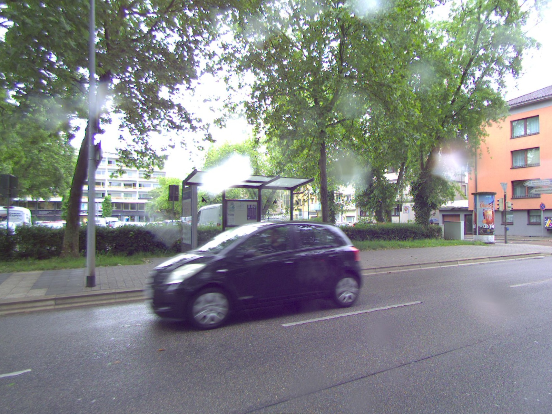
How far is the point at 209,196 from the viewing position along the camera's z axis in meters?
66.9

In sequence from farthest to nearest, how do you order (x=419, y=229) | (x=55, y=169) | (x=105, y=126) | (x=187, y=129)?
(x=55, y=169) → (x=419, y=229) → (x=105, y=126) → (x=187, y=129)

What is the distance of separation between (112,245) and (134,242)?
94 cm

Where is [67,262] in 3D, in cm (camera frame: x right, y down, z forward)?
(-590, 150, 984)

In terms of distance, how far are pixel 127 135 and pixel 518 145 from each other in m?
33.4

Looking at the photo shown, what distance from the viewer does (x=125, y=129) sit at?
15.5 meters

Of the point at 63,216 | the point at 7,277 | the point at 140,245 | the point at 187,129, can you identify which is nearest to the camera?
the point at 7,277

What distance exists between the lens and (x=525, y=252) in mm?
14339

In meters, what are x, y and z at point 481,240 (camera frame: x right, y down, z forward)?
(11.53, 1.80, 18.64)

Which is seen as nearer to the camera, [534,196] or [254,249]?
[254,249]

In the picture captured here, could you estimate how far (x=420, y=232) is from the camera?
21.1 metres

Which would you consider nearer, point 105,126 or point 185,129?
point 185,129

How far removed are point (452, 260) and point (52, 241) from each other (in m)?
13.9

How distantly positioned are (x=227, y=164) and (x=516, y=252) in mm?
32628

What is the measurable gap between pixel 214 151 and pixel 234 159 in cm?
245

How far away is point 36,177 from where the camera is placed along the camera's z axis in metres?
48.7

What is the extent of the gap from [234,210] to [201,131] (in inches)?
132

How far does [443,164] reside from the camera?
19.7m

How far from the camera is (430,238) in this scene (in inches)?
717

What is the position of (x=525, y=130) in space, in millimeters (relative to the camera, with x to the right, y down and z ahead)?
(23406, -6874, 30942)

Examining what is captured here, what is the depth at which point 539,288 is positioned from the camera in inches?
277

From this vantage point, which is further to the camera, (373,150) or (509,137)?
(509,137)

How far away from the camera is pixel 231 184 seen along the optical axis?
43.2 feet
